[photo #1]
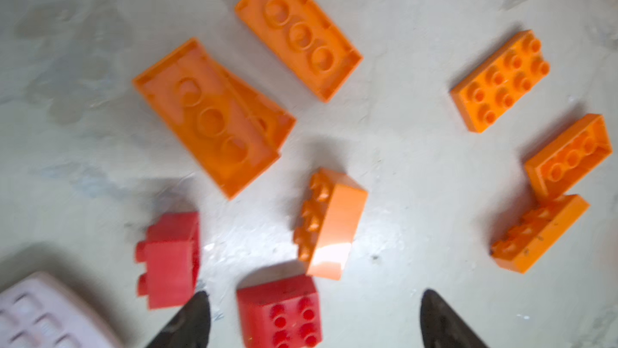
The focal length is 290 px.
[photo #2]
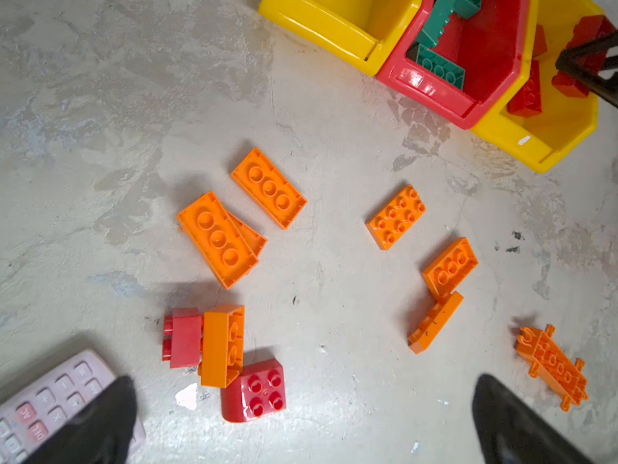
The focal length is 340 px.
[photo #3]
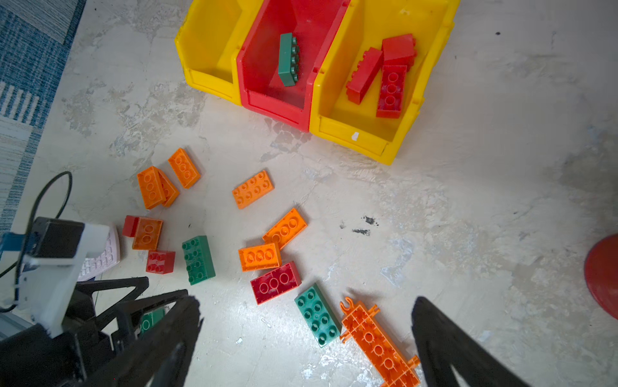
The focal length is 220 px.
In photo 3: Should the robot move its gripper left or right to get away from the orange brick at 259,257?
right

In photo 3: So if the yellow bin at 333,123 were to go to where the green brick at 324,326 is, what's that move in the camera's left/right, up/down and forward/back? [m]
left: 0.012, down: 0.244 and back: 0.009

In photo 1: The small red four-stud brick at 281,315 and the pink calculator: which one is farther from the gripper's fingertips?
pink calculator

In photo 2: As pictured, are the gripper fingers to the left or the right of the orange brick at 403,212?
left

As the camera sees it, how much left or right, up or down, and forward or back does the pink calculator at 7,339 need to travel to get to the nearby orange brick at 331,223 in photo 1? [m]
right: 0.149, up: 0.046 and forward: 0.017

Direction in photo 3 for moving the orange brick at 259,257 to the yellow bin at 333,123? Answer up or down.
up

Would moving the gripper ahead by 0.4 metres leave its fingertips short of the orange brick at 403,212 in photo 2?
No

